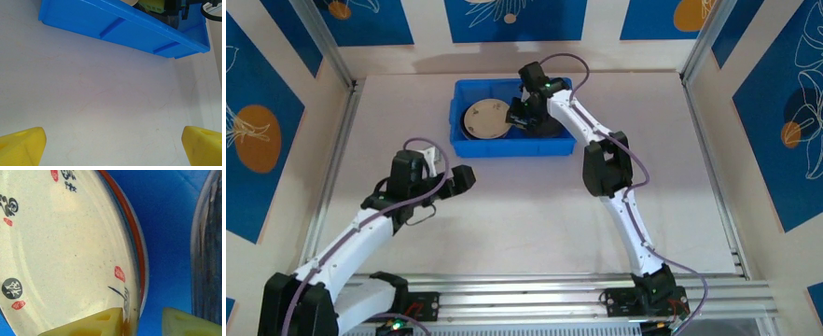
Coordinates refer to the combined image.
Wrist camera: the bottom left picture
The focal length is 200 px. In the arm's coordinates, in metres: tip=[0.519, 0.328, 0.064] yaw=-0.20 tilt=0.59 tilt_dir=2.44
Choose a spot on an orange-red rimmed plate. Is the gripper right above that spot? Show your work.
Orange-red rimmed plate: at (132, 227)
Where the gripper would land: (142, 317)
Offset right in the image: about -0.008 m
Offset up in the image: about 0.042 m
Image right, in the arm's axes = (cos(yaw), sin(yaw)) = (cos(-0.20), sin(-0.20)) = (0.980, -0.199)
Image up, in the arm's axes = (-sin(yaw), cos(yaw)) = (0.199, 0.980)
Move = offset right * image right + offset up * image up = -0.008 * (0.980, -0.199) + 0.042 * (0.199, 0.980) = (0.001, 0.043) m
Target = tip + move = (0.519, 0.328) + (0.001, 0.043) = (0.520, 0.371) m
Length of the move = sqrt(0.001^2 + 0.043^2) = 0.043 m
Lined up (within 0.02 m)? 0.043 >= 0.02, so no
